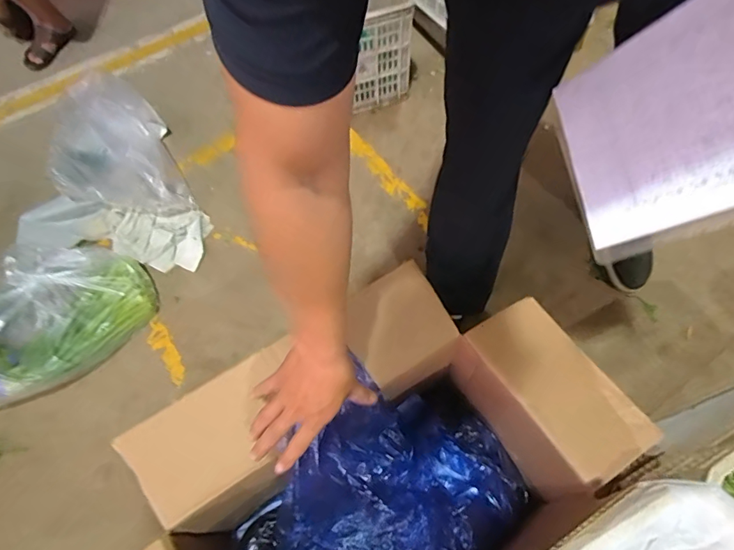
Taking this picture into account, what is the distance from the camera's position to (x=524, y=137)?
2.055 feet

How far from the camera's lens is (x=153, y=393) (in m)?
1.050

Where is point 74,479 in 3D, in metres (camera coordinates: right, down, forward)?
(-0.620, 0.433, 0.960)

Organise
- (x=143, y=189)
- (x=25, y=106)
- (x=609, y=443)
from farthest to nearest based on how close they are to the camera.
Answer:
1. (x=25, y=106)
2. (x=143, y=189)
3. (x=609, y=443)

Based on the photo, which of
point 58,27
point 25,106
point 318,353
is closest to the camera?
point 318,353

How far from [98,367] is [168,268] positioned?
0.953 ft

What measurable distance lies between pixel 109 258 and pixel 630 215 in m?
1.094

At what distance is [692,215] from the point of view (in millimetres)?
471

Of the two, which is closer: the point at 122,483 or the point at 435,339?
the point at 435,339

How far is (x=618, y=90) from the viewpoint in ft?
1.701

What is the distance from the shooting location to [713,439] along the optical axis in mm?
825

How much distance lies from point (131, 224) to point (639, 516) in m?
1.286

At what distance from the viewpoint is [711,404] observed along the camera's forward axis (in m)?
0.914

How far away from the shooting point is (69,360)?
3.291 feet

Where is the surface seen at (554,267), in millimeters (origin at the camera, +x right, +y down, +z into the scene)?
(471, -20, 1157)

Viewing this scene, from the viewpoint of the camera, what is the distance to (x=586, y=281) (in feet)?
3.734

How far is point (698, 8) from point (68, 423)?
1.283 metres

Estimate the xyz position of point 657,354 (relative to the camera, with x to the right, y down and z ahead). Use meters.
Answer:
(0.650, 0.178, 1.038)

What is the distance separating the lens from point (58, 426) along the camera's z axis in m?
1.011

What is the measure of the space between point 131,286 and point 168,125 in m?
0.602

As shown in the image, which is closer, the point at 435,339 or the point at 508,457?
the point at 435,339

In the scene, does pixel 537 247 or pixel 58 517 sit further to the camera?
pixel 537 247

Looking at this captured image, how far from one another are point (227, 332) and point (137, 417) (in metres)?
0.268
